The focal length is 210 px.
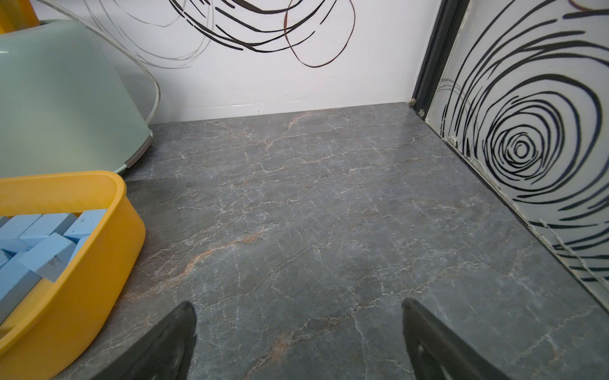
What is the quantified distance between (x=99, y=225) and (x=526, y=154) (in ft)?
1.534

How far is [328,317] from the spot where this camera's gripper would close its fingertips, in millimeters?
95

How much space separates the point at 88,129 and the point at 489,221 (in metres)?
0.464

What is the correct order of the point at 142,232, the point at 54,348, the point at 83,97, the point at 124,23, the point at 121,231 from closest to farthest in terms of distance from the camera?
the point at 54,348, the point at 121,231, the point at 142,232, the point at 83,97, the point at 124,23

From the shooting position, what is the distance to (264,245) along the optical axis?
22.2 centimetres

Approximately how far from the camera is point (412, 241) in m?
0.217

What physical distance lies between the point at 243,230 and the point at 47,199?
0.741 feet

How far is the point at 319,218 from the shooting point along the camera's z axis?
0.243 m

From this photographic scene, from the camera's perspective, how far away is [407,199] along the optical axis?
0.255 meters

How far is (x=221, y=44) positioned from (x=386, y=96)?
13.30 inches

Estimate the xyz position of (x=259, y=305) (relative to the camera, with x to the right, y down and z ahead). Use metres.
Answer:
(-0.033, 0.093, 0.183)

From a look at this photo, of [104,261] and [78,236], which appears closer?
[104,261]

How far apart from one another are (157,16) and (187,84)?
101 millimetres

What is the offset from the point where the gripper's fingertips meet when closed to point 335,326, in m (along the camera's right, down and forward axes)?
(0.029, 0.051, 0.074)

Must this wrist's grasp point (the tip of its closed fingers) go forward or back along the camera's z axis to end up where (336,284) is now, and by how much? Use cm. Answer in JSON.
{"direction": "forward", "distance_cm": 9.7}

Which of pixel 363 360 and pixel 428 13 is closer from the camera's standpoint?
pixel 363 360

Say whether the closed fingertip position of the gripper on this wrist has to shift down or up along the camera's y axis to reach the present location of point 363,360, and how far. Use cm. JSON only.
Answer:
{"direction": "down", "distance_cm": 6.5}

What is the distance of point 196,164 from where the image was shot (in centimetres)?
32.5

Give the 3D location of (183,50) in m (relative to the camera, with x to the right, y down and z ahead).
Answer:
(-0.209, -0.235, 0.387)

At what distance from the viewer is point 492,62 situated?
0.309 m

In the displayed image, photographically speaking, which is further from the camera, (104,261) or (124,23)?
(124,23)

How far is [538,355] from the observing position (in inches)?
5.94

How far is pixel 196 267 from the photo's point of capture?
20.9 centimetres

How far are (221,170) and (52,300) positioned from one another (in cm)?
20.5

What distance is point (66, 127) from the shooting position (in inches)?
9.28

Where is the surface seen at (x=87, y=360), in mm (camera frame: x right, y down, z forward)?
(-160, 122, 162)

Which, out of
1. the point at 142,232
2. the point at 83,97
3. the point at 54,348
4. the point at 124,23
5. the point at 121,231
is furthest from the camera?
the point at 124,23
